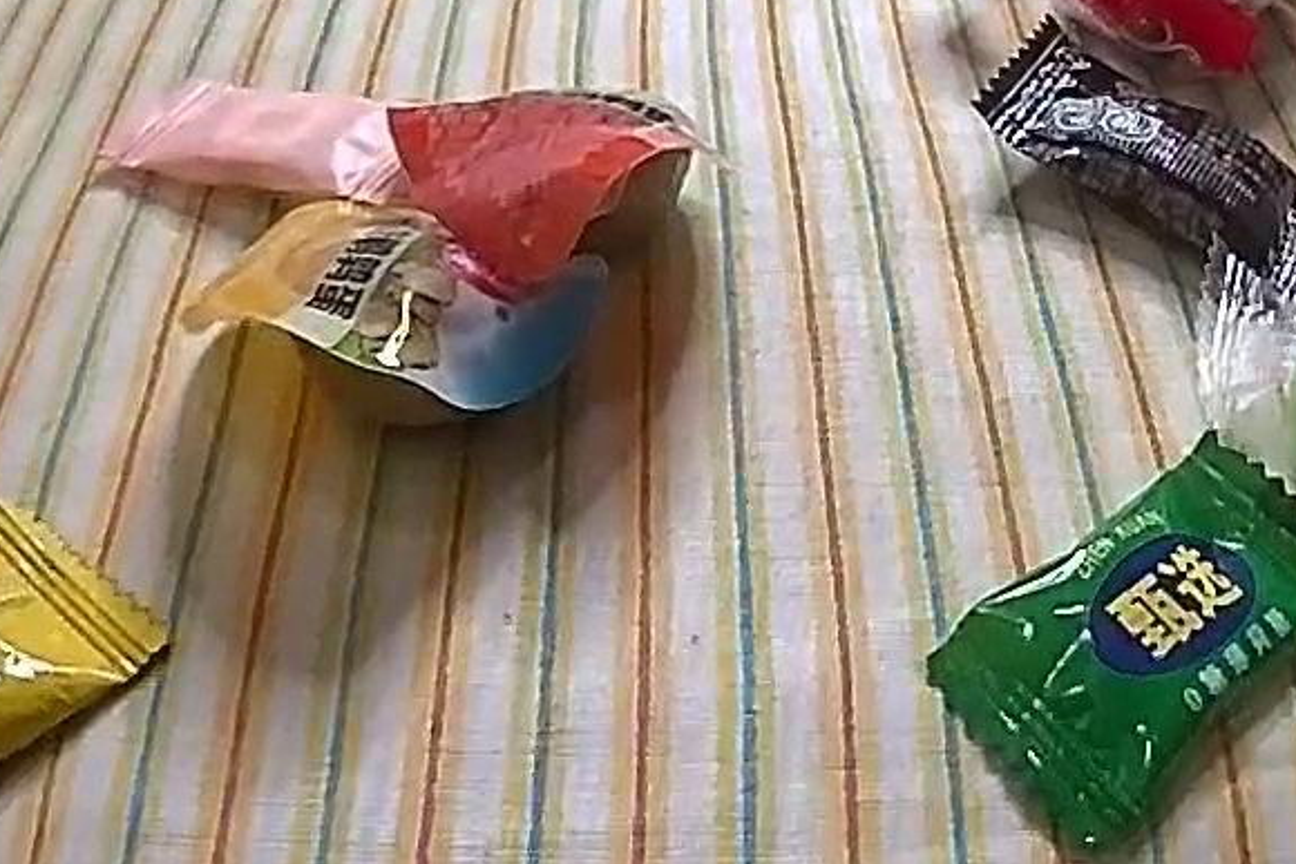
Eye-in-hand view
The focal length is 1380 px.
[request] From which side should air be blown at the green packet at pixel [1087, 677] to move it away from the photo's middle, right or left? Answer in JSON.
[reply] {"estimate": "left"}
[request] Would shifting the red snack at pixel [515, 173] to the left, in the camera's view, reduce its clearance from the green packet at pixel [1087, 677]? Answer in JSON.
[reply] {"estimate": "no"}
